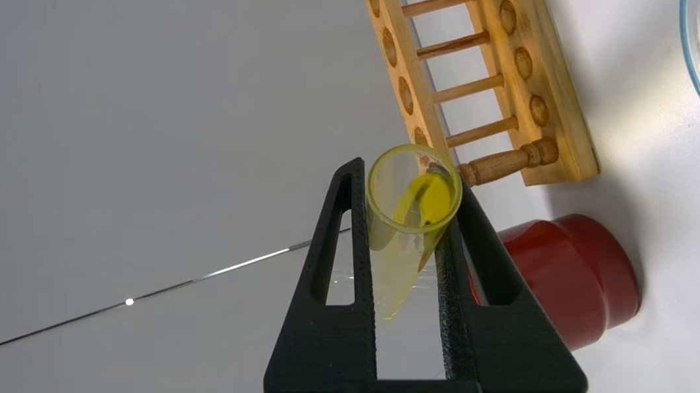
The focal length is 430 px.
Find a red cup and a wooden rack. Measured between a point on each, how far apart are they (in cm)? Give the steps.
Red cup: at (567, 253), depth ≈ 23.4 cm
Wooden rack: at (514, 37), depth ≈ 24.8 cm
Difference in the image plane ≈ 12.7 cm
Depth difference = 24.8 - 23.4 = 1.4 cm
Total distance = √(difference in the image plane² + depth difference²) = √(12.7² + 1.4²) = 12.8 cm
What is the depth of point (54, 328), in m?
0.398
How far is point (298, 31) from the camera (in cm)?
43.5
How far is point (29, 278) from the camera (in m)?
0.394
